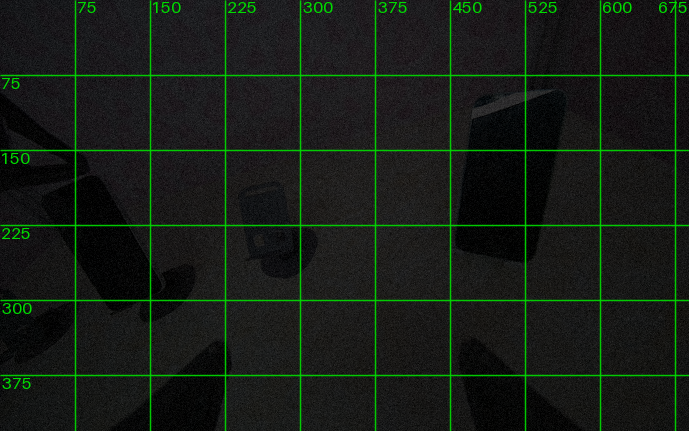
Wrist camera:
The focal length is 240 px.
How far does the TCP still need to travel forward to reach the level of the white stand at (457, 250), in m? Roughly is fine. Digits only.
0.16
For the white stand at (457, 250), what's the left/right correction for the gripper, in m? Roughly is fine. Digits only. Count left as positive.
-0.13
